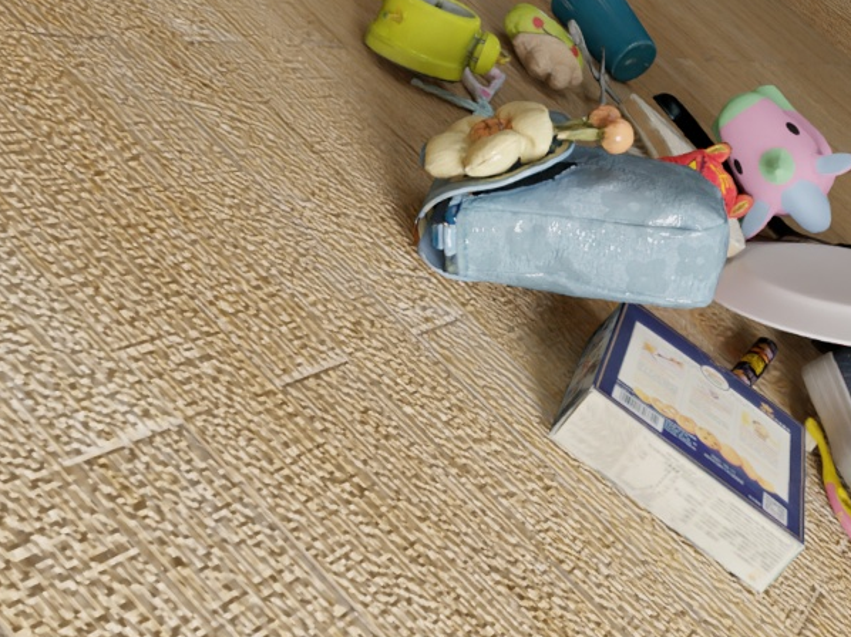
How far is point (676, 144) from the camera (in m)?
1.118
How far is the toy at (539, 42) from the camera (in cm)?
124.5
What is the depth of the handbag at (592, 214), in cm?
79.4
